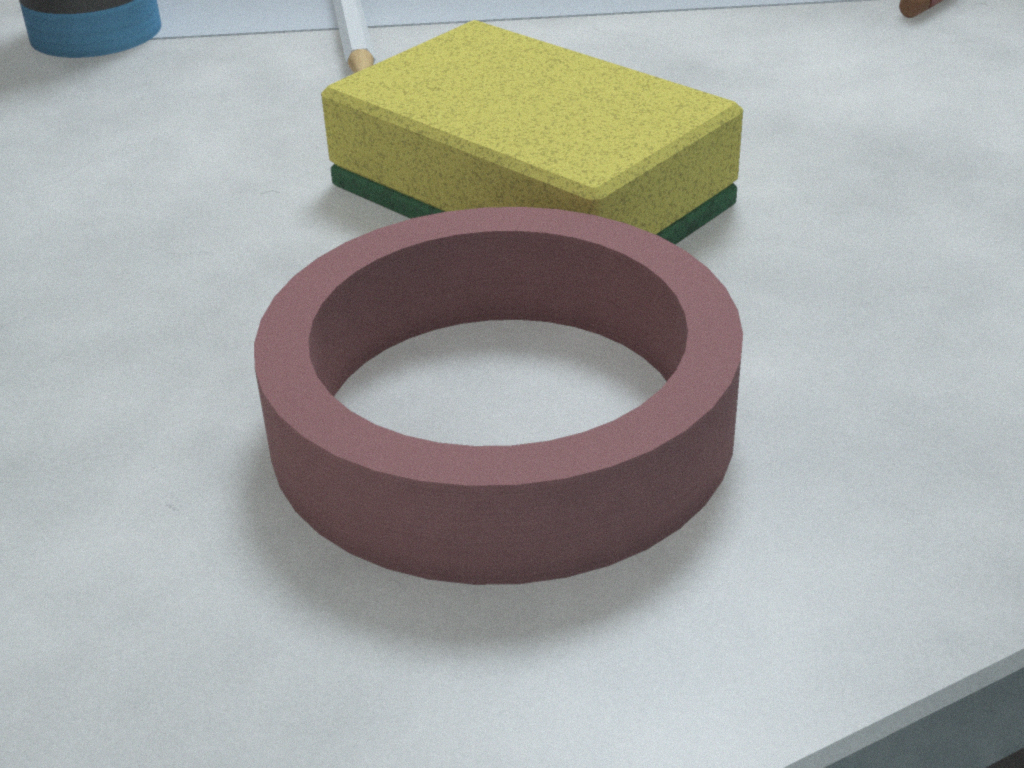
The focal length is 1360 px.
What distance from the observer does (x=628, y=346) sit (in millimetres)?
307

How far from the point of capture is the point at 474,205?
336 mm

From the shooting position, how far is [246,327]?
12.58 inches

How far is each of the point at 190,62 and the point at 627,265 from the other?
21.4cm

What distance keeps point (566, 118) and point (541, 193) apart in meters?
0.030

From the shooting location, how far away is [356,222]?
35.8 cm

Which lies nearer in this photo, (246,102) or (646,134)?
(646,134)

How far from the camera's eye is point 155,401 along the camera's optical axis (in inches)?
11.71

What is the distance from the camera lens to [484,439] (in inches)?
11.15

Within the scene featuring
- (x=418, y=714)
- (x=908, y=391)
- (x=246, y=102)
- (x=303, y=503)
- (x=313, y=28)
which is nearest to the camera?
(x=418, y=714)

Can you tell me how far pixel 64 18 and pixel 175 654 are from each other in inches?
10.89

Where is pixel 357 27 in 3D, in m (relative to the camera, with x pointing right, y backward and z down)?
(-0.050, -0.440, -0.115)

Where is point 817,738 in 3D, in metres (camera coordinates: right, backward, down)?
(0.049, -0.219, 0.057)

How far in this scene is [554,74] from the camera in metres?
0.359

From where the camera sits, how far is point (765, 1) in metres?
0.470

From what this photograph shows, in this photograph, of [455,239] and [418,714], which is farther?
[455,239]

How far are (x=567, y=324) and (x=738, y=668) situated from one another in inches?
4.24
